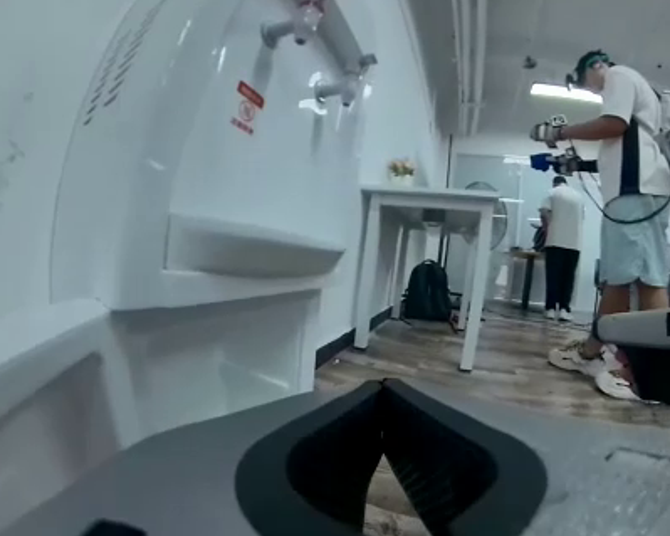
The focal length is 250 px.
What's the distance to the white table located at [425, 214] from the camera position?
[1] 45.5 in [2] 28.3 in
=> 1
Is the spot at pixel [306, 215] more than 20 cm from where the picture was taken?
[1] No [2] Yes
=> 2
